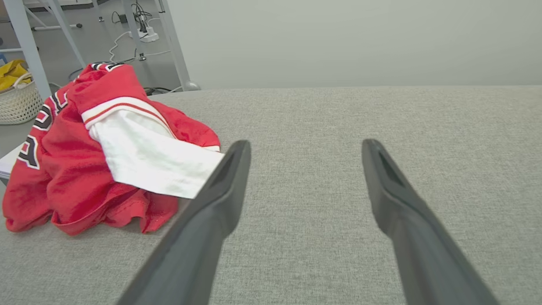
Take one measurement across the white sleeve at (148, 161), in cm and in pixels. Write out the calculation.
True size ≈ 4.7 cm
Endpoints: (137, 187), (161, 133)
Size in the image = sqrt((161 - 137)^2 + (187 - 133)^2) = 59 px
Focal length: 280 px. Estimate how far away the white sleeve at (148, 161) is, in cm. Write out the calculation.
Depth = focal length * true size / size in the image = 280 * 4.7 / 59 = 22.3 cm
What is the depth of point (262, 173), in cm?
29.6
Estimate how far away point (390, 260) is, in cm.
21.8
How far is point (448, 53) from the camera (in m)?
0.629
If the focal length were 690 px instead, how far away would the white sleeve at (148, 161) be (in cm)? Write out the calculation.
Depth = focal length * true size / size in the image = 690 * 4.7 / 59 = 55.0 cm
